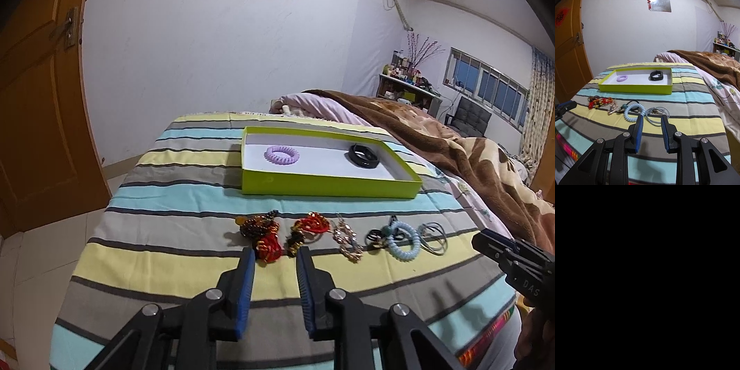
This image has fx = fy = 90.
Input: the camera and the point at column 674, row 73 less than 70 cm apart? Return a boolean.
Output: True
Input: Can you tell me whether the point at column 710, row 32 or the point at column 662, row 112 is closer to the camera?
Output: The point at column 662, row 112 is in front.
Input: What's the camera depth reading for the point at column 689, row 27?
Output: 123.0 cm from the camera.
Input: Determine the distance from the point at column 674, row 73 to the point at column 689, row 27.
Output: Looks like 162.9 cm.
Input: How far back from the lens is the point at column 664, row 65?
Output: Maybe 47.8 cm.
